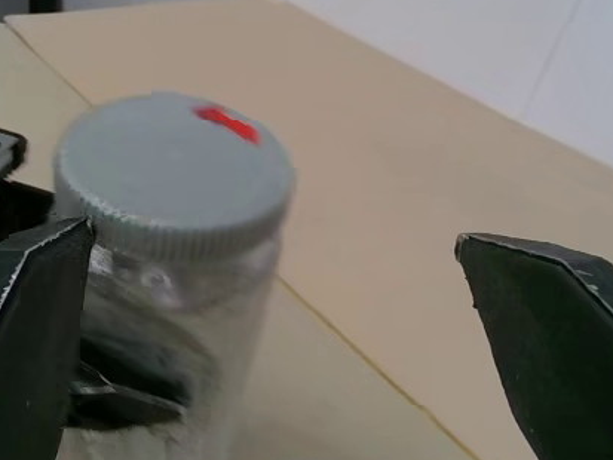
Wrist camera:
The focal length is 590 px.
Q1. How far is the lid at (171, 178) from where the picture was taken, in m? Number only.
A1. 0.116

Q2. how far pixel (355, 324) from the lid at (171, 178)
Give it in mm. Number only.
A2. 265

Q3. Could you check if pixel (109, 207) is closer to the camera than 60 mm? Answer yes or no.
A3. no

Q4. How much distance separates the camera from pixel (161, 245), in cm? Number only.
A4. 10.8

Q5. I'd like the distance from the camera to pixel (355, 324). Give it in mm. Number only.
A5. 367

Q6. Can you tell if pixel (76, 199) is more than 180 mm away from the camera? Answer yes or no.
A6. no

